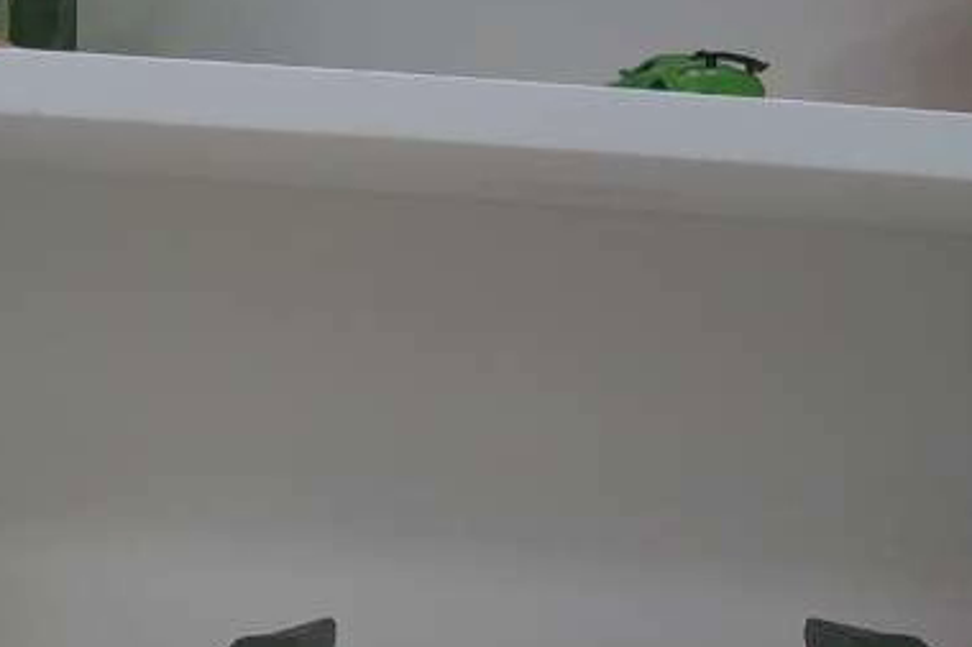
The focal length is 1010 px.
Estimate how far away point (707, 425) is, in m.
0.526
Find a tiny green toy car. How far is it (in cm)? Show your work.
Position in the image: (707, 72)
Opposite edges: (634, 67), (759, 76)
Span in pixels = √((759 - 634)² + (76 - 67)²) = 125 px
Real span ≈ 4.4 cm
Distance from the camera = focal length · real span / span in pixels = 1010 · 4.4 / 125 = 35.6 cm
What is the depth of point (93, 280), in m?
0.524
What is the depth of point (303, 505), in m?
0.539
